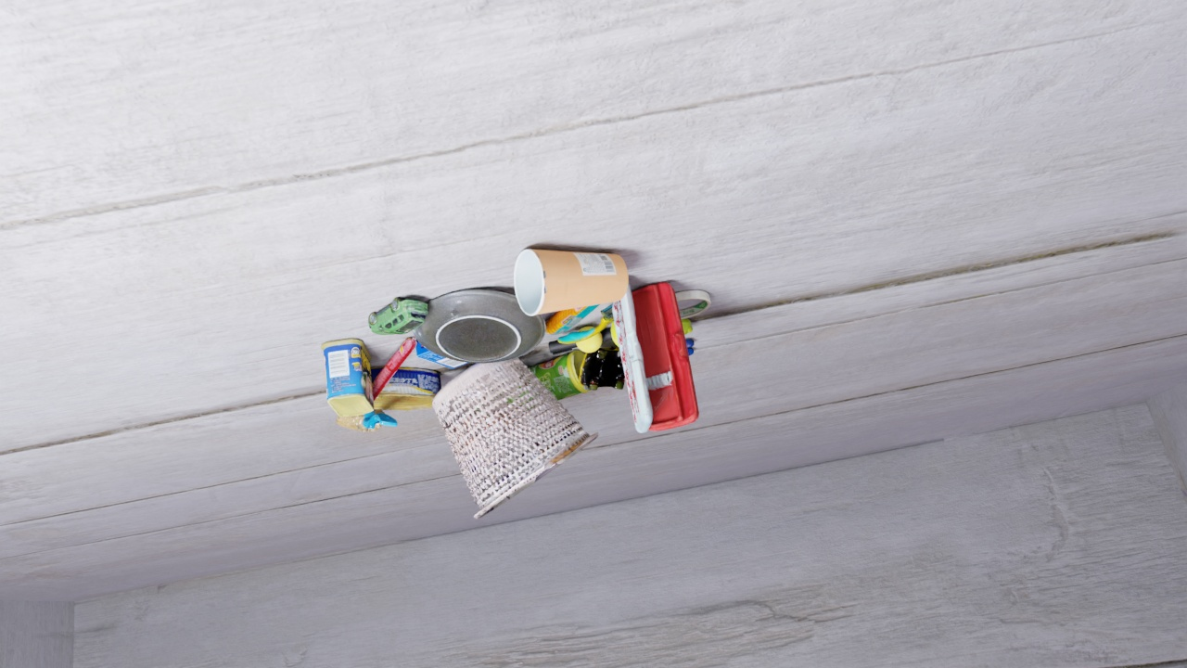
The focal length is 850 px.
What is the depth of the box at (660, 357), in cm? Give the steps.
Opposite edges: (642, 287), (670, 429)
Actual size ≈ 19.0 cm
Apparent size = √((670 − 642)² + (429 − 287)²) = 145 px
Depth = focal length × actual size / apparent size = 850 × 19.0 / 145 = 111.4 cm
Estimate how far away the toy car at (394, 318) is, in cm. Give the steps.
Opposite edges: (368, 317), (427, 314)
Actual size ≈ 7.6 cm
Apparent size = √((427 − 368)² + (317 − 314)²) = 59 px
Depth = focal length × actual size / apparent size = 850 × 7.6 / 59 = 109.5 cm
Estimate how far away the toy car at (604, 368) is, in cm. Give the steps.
Opposite edges: (579, 376), (624, 376)
Actual size ≈ 7.2 cm
Apparent size = 624 − 579 = 45 px
Depth = focal length × actual size / apparent size = 850 × 7.2 / 45 = 136.0 cm
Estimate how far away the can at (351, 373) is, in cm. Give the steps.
Opposite edges: (344, 339), (352, 417)
Actual size ≈ 11.1 cm
Apparent size = √((352 − 344)² + (417 − 339)²) = 78 px
Depth = focal length × actual size / apparent size = 850 × 11.1 / 78 = 121.0 cm
